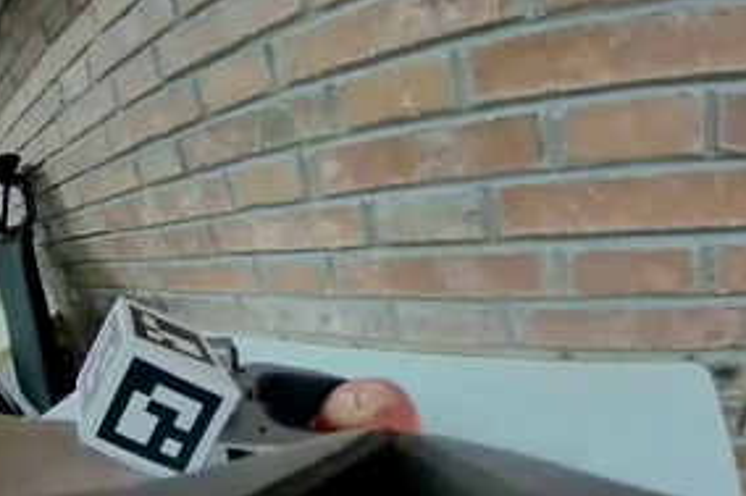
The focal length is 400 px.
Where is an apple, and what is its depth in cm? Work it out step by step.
Pixel: (361, 405)
Edge pixels: (321, 405), (413, 405)
Apparent size = 413 − 321 = 92 px
Real size ≈ 6.9 cm
Distance = focal length × real size ÷ apparent size = 400 × 6.9 ÷ 92 = 30.0 cm
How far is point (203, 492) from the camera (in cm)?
6.4
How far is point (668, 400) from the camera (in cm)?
29.0
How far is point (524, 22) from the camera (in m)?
0.267
